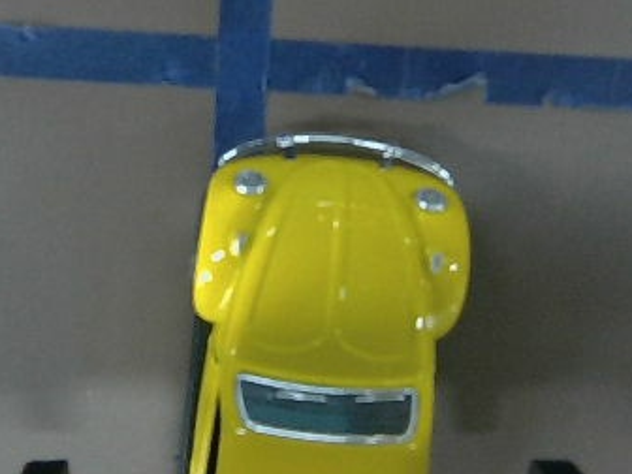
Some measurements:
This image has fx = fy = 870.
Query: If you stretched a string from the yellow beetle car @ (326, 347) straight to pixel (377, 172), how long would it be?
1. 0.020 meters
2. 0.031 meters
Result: 2.
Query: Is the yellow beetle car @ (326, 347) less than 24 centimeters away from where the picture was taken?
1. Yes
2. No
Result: 1.
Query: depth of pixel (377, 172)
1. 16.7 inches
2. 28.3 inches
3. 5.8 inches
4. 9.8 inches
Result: 3.
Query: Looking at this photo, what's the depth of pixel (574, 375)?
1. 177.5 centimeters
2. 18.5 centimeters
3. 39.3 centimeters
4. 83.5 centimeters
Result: 2.
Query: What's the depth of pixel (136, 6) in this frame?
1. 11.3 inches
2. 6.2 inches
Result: 2.
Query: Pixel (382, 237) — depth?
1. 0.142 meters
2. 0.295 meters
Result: 1.
